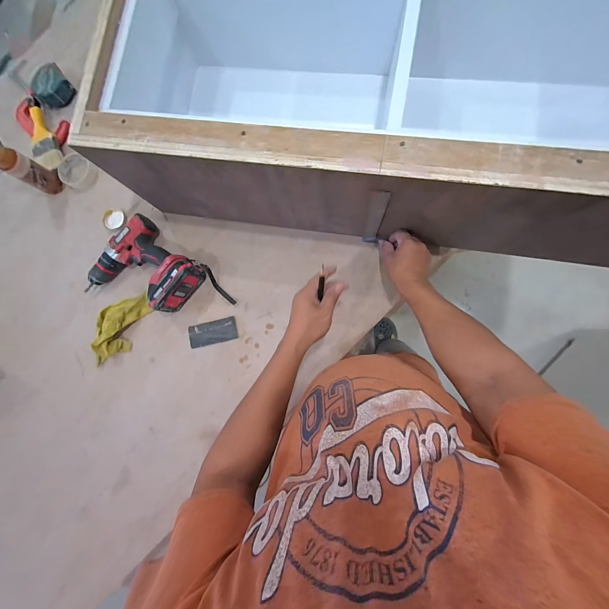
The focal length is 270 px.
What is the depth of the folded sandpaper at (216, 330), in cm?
61.4
